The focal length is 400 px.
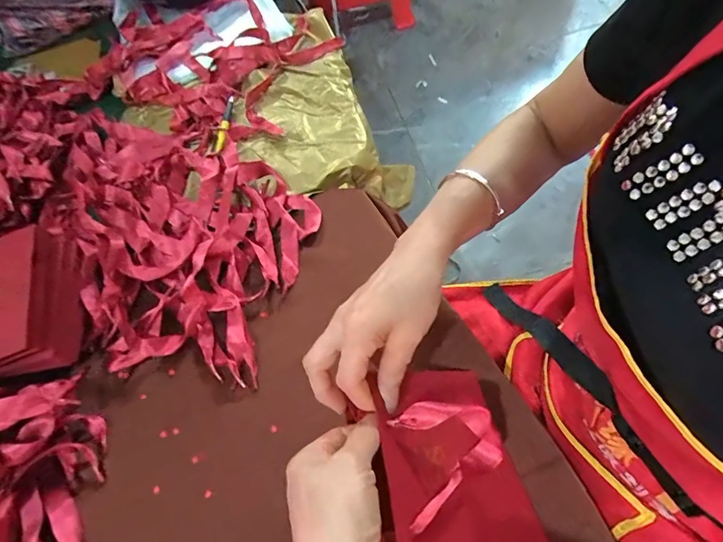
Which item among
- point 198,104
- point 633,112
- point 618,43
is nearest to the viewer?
point 633,112

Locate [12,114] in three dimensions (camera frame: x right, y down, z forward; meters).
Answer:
(-0.508, -0.228, 0.580)

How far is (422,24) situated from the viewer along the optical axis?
161.9cm

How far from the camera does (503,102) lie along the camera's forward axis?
4.346 ft

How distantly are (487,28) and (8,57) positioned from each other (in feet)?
4.933

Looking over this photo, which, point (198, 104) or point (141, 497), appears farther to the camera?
point (198, 104)

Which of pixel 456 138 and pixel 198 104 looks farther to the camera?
pixel 456 138

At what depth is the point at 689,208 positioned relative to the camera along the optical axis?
18.4 cm

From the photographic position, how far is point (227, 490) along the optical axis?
339 millimetres

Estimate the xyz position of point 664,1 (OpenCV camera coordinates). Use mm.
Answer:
(169, -150, 221)

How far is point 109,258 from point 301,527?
0.376 m

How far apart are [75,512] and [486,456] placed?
349mm

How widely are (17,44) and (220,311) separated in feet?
2.632

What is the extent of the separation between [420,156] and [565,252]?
1.650 ft

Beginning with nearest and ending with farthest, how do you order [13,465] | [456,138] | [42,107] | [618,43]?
1. [618,43]
2. [13,465]
3. [42,107]
4. [456,138]

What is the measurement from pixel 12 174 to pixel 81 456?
0.355 meters

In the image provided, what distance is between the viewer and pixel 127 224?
44.8 cm

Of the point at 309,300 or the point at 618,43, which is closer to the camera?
the point at 618,43

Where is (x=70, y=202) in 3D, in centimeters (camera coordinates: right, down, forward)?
(-38.2, -8.9, 52.2)

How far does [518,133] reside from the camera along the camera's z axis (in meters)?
0.342

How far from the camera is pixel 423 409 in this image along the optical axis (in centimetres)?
27.3

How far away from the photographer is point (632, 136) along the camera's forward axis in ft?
0.679

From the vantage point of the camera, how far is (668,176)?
18.8 centimetres
